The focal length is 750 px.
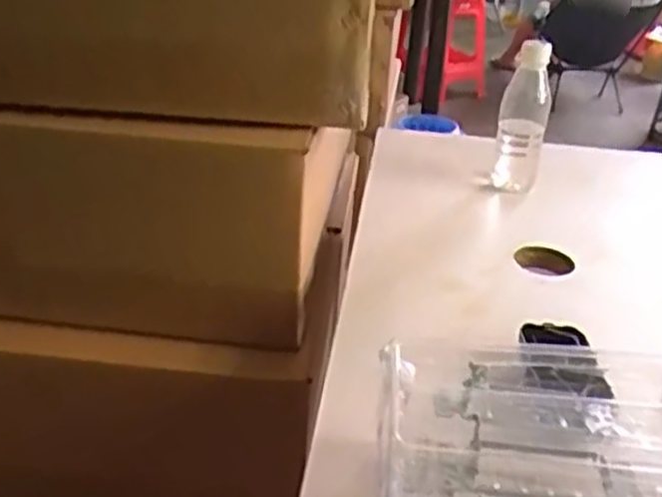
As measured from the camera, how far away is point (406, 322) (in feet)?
2.073

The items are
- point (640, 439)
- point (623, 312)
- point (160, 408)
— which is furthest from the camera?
point (160, 408)

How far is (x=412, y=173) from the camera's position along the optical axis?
90.8 centimetres

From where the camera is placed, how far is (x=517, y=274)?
0.723 meters

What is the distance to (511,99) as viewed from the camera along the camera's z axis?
82.3 centimetres

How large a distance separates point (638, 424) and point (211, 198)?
44.6 cm

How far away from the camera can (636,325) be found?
2.206 feet

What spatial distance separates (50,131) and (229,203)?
0.179 meters

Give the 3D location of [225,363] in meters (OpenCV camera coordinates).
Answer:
(-0.104, 0.113, 0.741)

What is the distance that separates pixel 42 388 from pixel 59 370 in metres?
0.040

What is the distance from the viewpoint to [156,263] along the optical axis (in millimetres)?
846

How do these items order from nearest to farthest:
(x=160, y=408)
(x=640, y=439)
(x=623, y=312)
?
(x=640, y=439), (x=623, y=312), (x=160, y=408)

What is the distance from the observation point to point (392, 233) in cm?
76.0

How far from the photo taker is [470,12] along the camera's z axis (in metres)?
2.809

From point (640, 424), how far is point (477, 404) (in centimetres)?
9.3

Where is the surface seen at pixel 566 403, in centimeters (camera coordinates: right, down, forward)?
(13.6, 8.9, 43.9)

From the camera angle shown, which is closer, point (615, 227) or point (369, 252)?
point (369, 252)

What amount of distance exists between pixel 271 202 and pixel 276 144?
97mm

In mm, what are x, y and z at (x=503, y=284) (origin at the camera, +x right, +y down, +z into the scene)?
(161, 34, 707)

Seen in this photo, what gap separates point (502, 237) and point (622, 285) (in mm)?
127

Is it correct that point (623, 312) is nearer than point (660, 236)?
Yes

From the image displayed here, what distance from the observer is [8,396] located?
794 mm

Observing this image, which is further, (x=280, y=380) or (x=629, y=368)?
(x=280, y=380)
